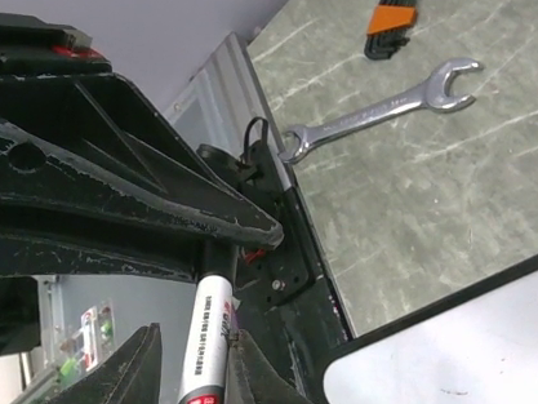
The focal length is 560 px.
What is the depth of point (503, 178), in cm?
43.7
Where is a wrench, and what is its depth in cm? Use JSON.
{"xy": [430, 96], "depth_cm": 49.5}
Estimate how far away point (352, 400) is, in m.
0.301
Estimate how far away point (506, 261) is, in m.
0.422
